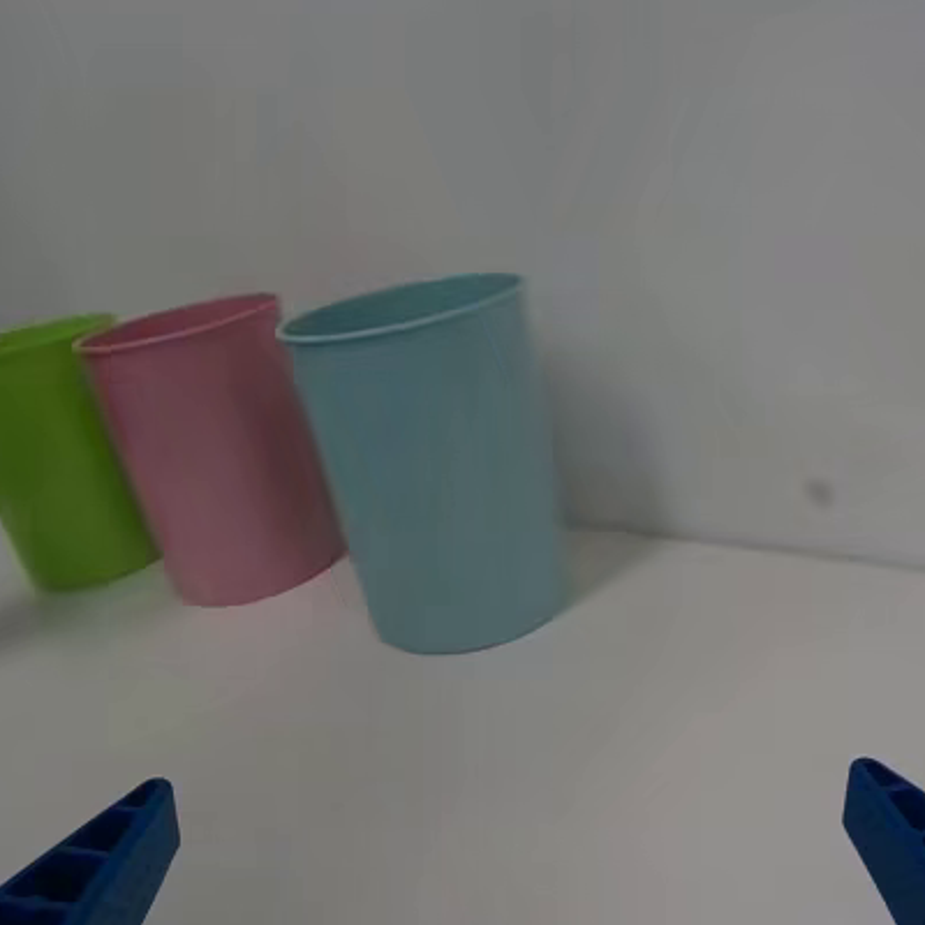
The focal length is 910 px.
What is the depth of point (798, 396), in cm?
55.2
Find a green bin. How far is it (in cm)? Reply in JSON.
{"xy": [49, 452], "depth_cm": 76.0}
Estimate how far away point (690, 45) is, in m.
0.498
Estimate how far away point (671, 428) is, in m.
0.620
